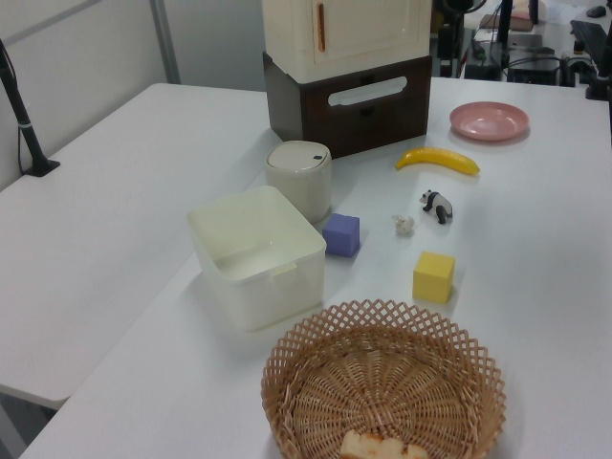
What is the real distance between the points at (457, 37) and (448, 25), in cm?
4.3
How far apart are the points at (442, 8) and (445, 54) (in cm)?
8.0
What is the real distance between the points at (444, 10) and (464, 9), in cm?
3.5
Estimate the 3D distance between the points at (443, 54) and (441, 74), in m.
0.05
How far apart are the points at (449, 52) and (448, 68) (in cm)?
4.2
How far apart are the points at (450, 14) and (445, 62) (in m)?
0.08
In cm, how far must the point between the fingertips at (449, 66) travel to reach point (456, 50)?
4.7
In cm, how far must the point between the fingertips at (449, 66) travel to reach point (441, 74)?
5.0
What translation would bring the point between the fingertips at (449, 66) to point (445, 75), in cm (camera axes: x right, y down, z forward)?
-2.0, 2.8, -4.3
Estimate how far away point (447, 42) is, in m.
1.04
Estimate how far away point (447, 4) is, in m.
1.04
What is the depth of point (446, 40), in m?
1.04
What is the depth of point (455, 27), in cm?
106.6
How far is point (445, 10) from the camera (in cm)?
104.6
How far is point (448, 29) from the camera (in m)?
1.03
